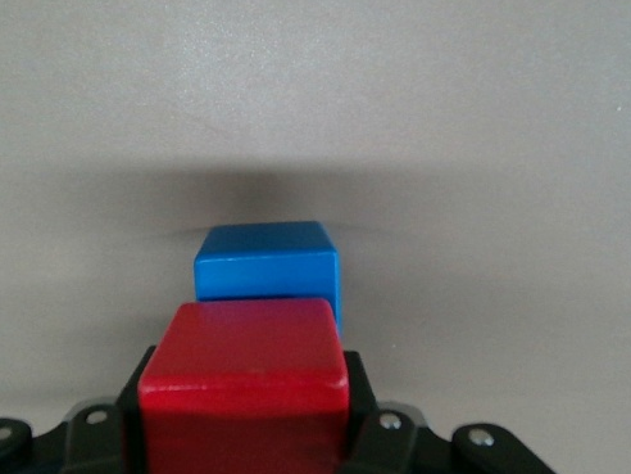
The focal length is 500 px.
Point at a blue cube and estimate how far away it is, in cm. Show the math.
Position in the image: (264, 260)
Endpoints: (200, 248), (340, 279)
Span in pixels = sqrt((340 - 200)**2 + (279 - 248)**2) = 143 px
Physical span ~ 5.1 cm
Depth = focal length * physical span / span in pixels = 500 * 5.1 / 143 = 17.8 cm
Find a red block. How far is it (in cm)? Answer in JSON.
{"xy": [244, 392], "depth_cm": 11.8}
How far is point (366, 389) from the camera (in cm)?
13.0
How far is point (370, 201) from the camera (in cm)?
21.6
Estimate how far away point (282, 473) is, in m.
0.122
